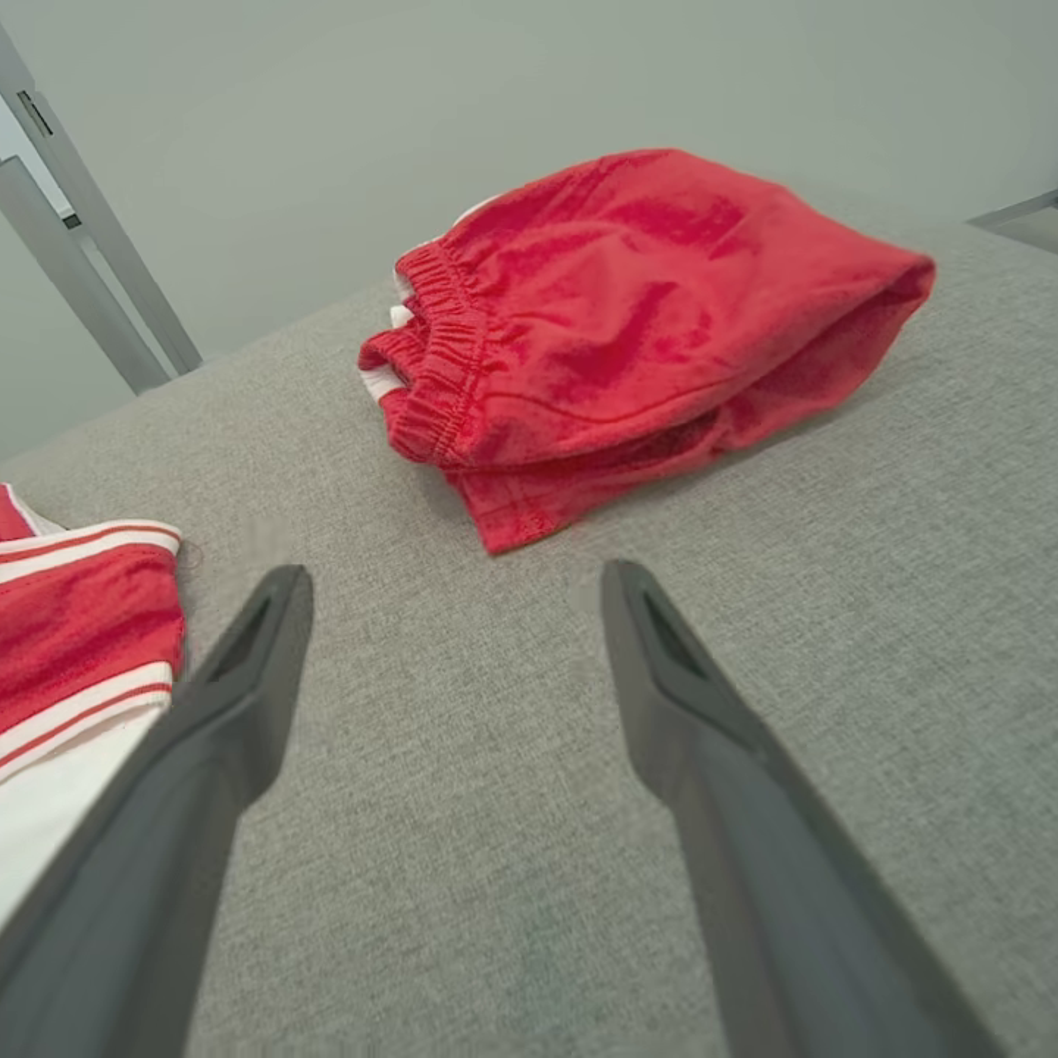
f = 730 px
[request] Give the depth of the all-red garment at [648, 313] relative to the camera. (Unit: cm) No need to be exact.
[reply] Close to 22 centimetres.
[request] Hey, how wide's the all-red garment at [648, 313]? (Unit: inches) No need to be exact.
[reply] Around 6 inches across.
